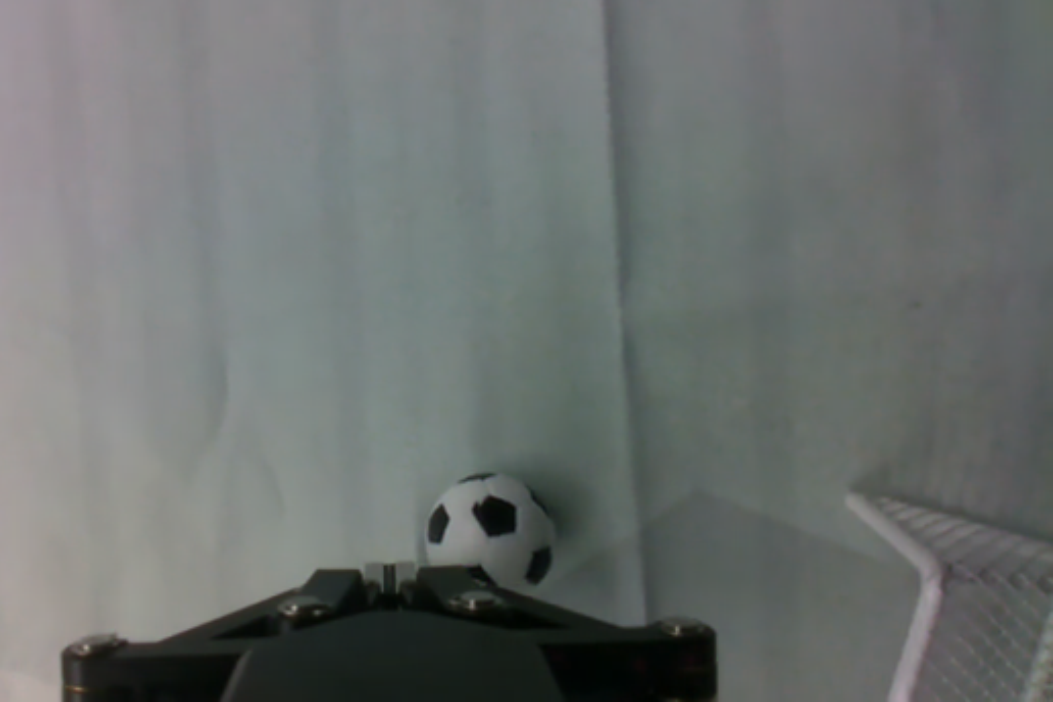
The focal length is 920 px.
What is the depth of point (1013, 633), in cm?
24.9
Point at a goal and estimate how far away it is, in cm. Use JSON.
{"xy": [978, 649], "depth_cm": 25.1}
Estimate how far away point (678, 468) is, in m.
0.259
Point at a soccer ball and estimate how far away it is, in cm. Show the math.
Pixel: (488, 521)
Edge pixels: (436, 508), (552, 548)
Size in the image = √((552 - 436)² + (548 - 508)²) = 123 px
Real size ≈ 3.2 cm
Depth = focal length × real size / size in the image = 920 × 3.2 / 123 = 23.9 cm
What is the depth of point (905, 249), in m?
0.248
